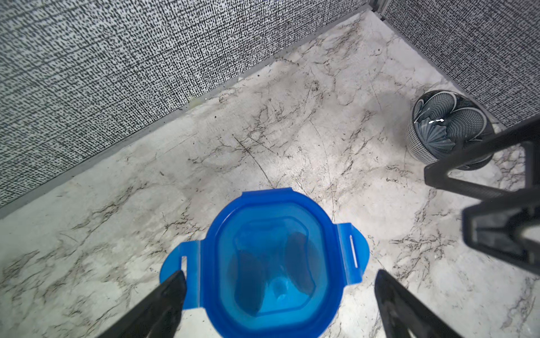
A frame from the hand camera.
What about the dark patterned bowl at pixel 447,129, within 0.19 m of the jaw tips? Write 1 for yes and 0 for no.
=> 0
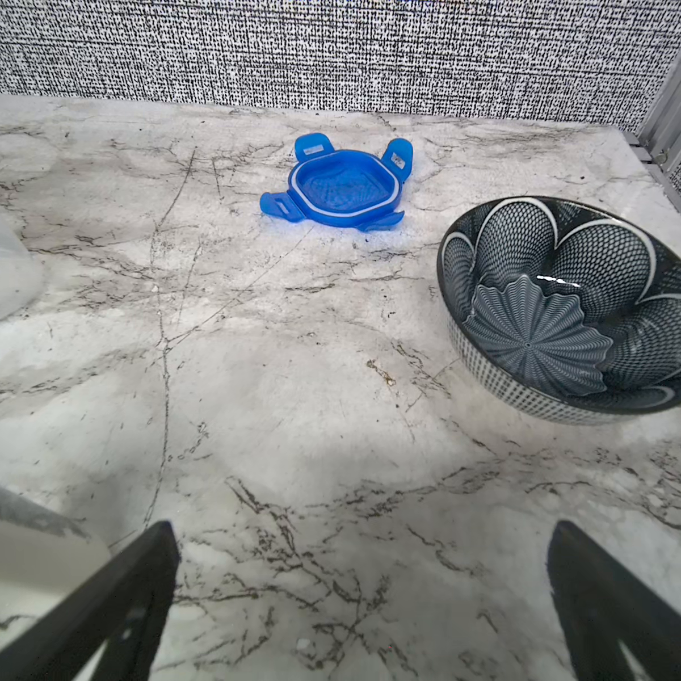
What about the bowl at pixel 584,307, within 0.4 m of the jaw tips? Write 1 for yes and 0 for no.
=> 1
